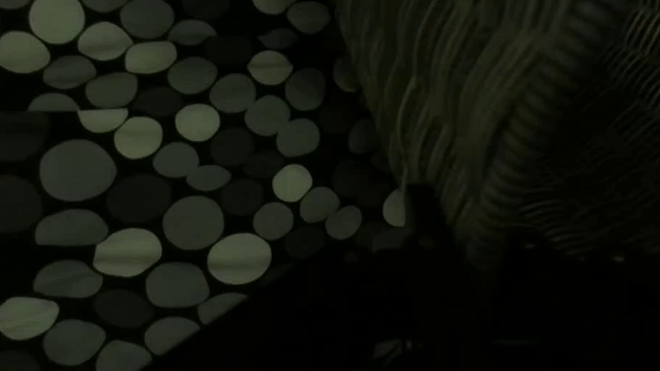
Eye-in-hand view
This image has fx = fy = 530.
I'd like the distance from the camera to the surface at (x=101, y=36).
The surface at (x=101, y=36) sits about 32.6 cm away.
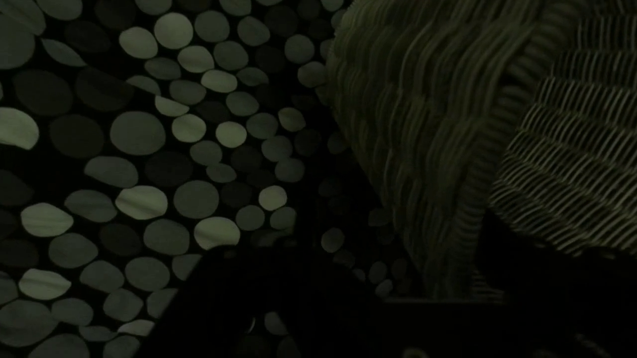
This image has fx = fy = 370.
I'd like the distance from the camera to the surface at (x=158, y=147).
The surface at (x=158, y=147) sits about 34.4 cm away.
